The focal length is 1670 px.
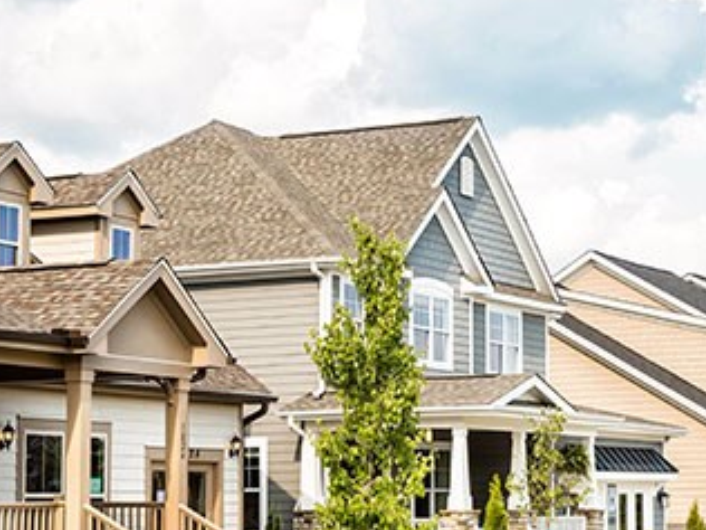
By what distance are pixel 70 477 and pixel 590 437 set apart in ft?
52.0

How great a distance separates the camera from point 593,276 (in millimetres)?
51549

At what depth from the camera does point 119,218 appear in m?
30.3

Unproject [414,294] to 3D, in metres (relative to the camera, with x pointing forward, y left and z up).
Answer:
(36.78, -1.35, -0.64)

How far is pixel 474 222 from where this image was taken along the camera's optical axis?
132 feet

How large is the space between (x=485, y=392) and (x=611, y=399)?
12.0 m

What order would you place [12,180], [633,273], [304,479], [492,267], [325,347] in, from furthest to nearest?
[633,273] → [492,267] → [304,479] → [12,180] → [325,347]

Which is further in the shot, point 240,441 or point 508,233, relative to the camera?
point 508,233

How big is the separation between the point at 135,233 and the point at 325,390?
6294 millimetres

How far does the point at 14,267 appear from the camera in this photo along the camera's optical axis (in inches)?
1039

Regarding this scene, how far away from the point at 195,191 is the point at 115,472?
1166 cm

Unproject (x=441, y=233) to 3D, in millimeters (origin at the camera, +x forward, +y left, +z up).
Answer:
(38158, -2011, 713)

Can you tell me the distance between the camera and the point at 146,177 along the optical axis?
4055cm

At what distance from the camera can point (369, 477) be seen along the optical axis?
22.1 meters

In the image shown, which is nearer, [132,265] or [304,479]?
[132,265]

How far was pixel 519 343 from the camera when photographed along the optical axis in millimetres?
40877

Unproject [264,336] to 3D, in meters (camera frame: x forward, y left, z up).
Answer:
(36.00, 1.87, -1.53)

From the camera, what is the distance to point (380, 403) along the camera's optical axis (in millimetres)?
21922

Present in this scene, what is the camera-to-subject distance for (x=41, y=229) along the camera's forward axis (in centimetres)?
3027

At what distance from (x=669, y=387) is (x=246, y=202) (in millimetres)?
13561

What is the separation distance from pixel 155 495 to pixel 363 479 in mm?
9063

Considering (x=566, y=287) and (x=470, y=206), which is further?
(x=566, y=287)

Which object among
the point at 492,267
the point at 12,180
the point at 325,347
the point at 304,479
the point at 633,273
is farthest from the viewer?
the point at 633,273
